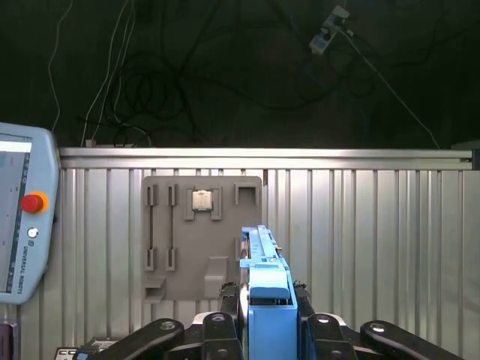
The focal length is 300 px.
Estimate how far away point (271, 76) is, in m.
1.360
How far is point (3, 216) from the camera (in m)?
0.488
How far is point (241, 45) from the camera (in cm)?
135.3
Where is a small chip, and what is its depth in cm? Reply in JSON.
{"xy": [201, 199], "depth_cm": 50.7}
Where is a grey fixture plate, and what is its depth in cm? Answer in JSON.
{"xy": [202, 239], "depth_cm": 51.9}
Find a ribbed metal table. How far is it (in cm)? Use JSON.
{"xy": [374, 239], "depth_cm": 53.5}
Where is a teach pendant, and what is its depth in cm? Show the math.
Location: (22, 217)
Edges: (29, 126), (29, 298)
Size in pixels = 298 - 126 = 172 px
Actual size ≈ 28.6 cm
Distance = focal length × actual size / size in pixels = 300 × 28.6 / 172 = 49.9 cm
